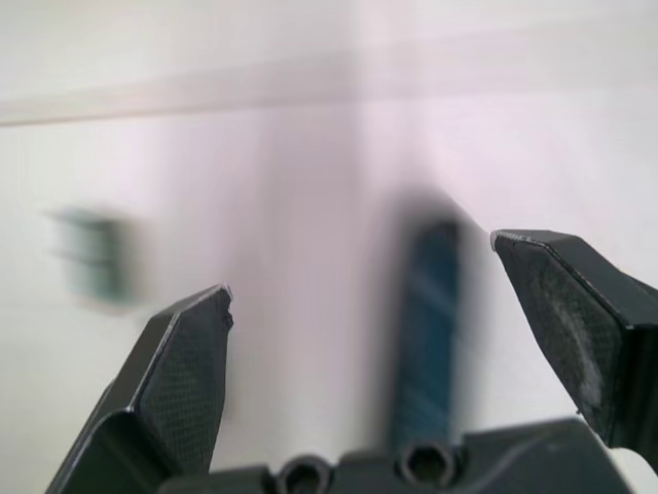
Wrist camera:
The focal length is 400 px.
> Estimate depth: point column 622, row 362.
0.062m.
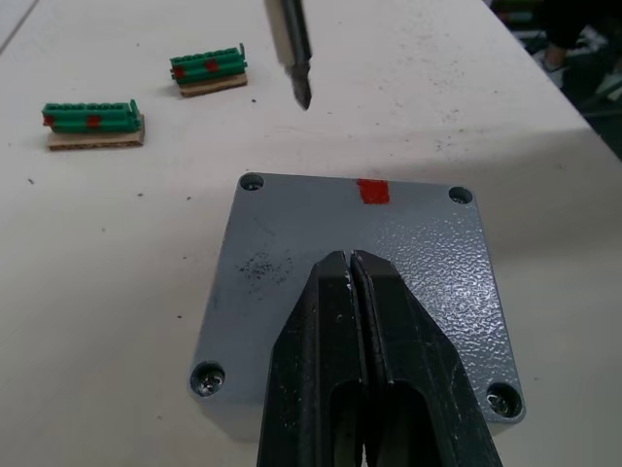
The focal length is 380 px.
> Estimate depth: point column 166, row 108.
0.231m.
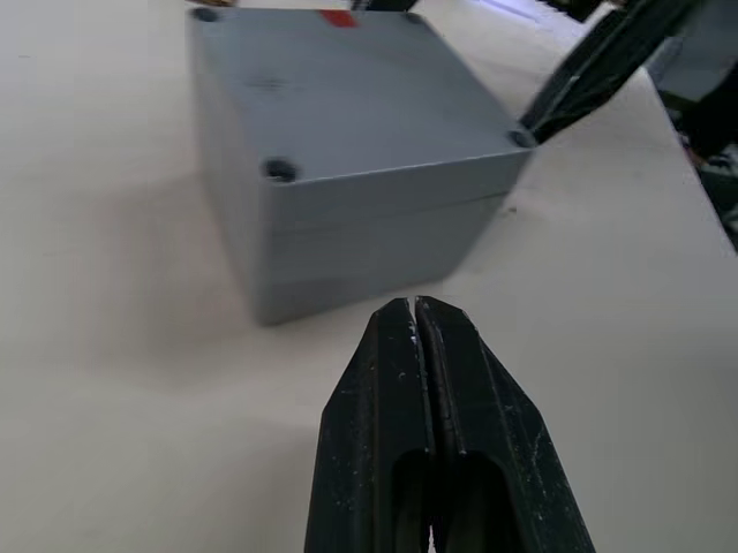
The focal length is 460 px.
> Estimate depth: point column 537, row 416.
0.063m.
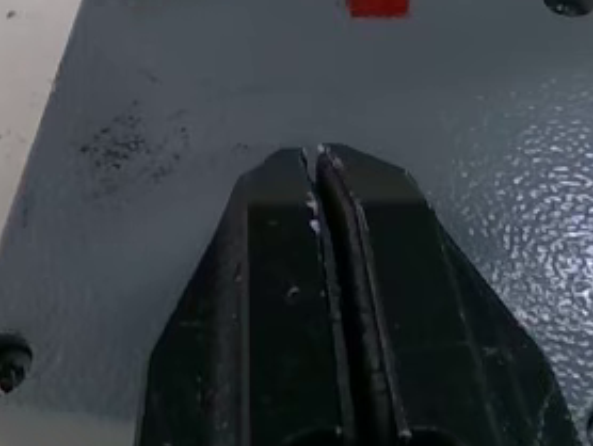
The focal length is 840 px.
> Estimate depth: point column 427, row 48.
0.116m.
